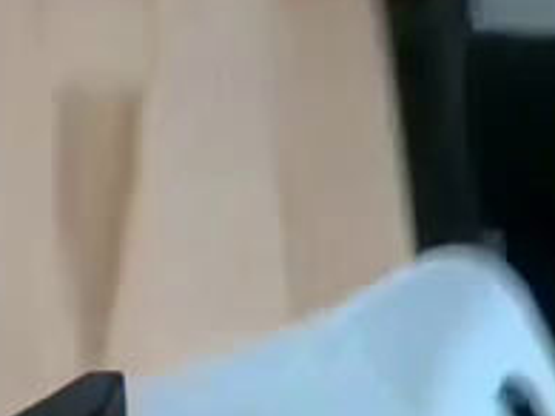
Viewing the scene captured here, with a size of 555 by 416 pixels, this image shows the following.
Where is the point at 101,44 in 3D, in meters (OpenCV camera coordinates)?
(-0.068, -0.063, 0.358)

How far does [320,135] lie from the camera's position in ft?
1.23

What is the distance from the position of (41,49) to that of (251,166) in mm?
90

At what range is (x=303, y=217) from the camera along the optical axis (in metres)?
0.36

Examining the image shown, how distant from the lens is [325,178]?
367 mm

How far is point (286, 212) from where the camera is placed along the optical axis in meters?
0.36

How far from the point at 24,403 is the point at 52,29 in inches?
5.60

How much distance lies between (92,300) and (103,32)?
0.354ft

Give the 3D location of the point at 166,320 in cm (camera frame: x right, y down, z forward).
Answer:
(-3.9, 4.0, 32.5)

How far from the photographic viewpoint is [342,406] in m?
0.32

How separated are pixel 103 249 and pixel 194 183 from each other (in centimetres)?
4.4

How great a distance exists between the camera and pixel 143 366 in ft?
1.04

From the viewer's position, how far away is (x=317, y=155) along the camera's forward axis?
0.37 meters

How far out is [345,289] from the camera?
13.86 inches

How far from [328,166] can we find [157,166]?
0.07m

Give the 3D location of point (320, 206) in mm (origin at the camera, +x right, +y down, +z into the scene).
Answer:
(17, 0, 362)

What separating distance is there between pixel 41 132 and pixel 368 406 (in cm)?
15.3

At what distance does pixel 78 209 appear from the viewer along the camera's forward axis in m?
0.33
